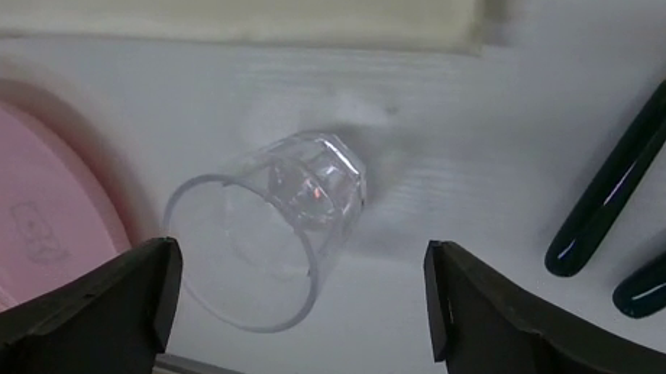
1. Forward distance along the gripper's pointing direction, fingertips to the knife seen at (x=636, y=177) (cm)?
Around 4.4 centimetres to go.
2. Sideways distance, fingertips to the knife seen at (x=636, y=177) (cm)?
Looks like 11.2 centimetres to the right.
